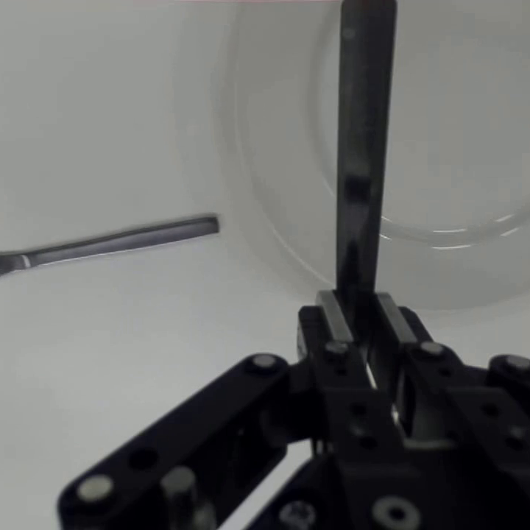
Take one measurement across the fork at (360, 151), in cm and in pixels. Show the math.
True size: about 1.4 cm
Endpoints: (337, 151), (386, 153)
Size in pixels = sqrt((386 - 337)^2 + (153 - 151)^2) = 49 px
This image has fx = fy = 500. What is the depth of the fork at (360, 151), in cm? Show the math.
Depth = focal length * true size / size in pixels = 500 * 1.4 / 49 = 14.3 cm
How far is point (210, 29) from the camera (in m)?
0.26
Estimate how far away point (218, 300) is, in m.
0.32
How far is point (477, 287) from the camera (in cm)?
31.1
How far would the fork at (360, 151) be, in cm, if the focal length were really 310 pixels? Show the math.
Depth = focal length * true size / size in pixels = 310 * 1.4 / 49 = 8.9 cm
